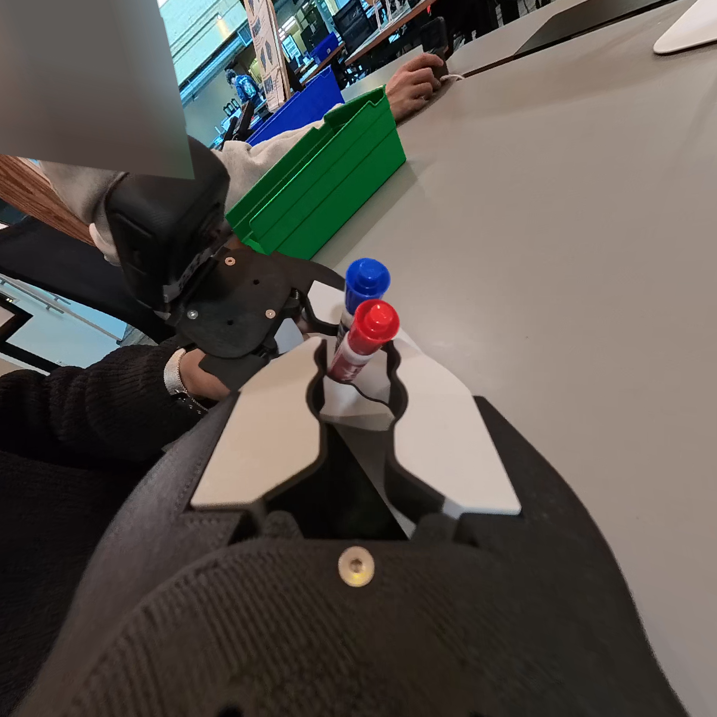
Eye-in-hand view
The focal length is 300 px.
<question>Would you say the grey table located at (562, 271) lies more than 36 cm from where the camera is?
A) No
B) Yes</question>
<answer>A) No</answer>
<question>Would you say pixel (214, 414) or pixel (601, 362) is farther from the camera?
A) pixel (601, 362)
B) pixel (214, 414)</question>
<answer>A) pixel (601, 362)</answer>
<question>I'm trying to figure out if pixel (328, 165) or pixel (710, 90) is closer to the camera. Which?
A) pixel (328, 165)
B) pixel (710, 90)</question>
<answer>B) pixel (710, 90)</answer>
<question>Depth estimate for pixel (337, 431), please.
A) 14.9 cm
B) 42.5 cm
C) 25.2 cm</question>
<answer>C) 25.2 cm</answer>
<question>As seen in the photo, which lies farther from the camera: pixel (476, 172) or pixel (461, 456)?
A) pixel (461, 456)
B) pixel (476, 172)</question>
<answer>B) pixel (476, 172)</answer>
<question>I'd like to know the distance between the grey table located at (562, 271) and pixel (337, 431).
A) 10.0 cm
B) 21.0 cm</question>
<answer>B) 21.0 cm</answer>
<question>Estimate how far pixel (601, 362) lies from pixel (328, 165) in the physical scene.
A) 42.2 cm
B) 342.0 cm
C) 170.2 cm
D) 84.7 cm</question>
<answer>A) 42.2 cm</answer>
